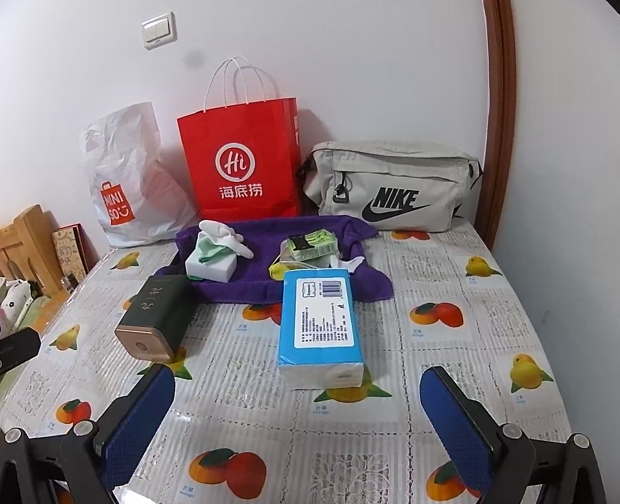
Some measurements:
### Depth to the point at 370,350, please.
About 0.352 m.

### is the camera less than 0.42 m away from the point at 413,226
No.

